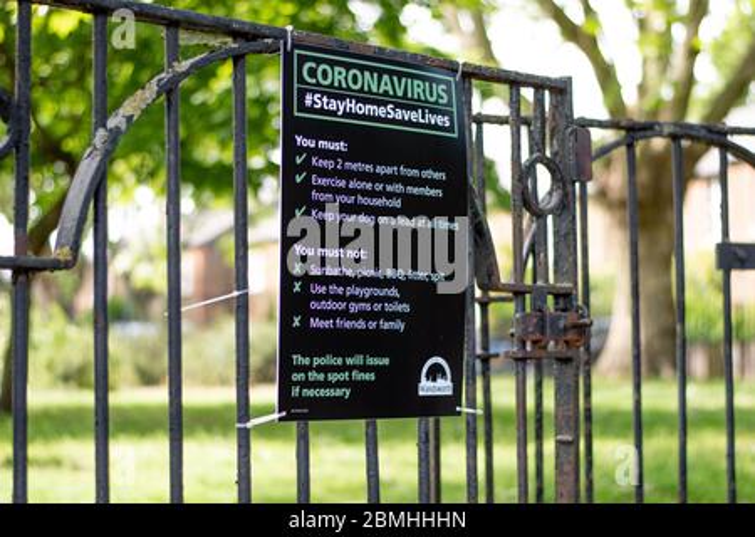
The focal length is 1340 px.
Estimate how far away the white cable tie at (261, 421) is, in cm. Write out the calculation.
Endpoints: (236, 428), (286, 413)
Actual size: about 12.8 cm
Size in the image = sqrt((286 - 236)^2 + (428 - 413)^2) = 52 px
Depth = focal length * actual size / size in the image = 1340 * 12.8 / 52 = 329.8 cm
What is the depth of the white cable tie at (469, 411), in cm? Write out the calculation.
Endpoints: (456, 409), (483, 411)
Actual size: about 7.5 cm
Size in the image = sqrt((483 - 456)^2 + (411 - 409)^2) = 27 px
Depth = focal length * actual size / size in the image = 1340 * 7.5 / 27 = 372.2 cm
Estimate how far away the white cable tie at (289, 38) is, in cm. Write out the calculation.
Endpoints: (289, 25), (290, 51)
Actual size: about 6.8 cm
Size in the image = sqrt((290 - 289)^2 + (51 - 25)^2) = 26 px
Depth = focal length * actual size / size in the image = 1340 * 6.8 / 26 = 350.5 cm
